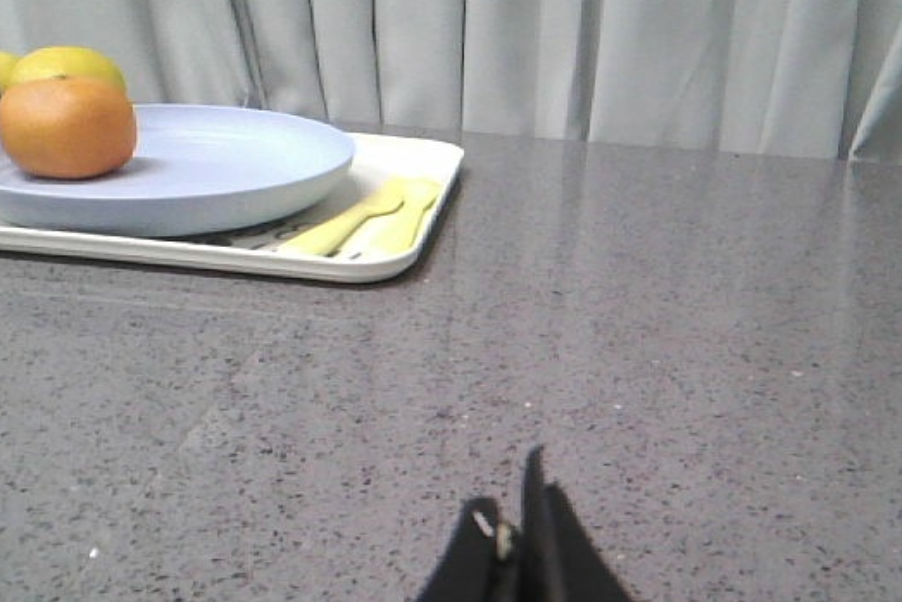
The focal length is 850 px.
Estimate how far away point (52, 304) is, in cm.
37.8
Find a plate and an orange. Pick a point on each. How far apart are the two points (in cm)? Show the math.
Plate: pixel (214, 166), depth ~ 57.0 cm
Orange: pixel (64, 126), depth ~ 48.6 cm
Difference in the image plane ~ 5.7 cm
Depth difference = 57.0 - 48.6 = 8.4 cm
Distance = sqrt(difference in the image plane**2 + depth difference**2) = sqrt(5.7**2 + 8.4**2) = 10.2 cm
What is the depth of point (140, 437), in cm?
28.8
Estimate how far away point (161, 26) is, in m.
0.75
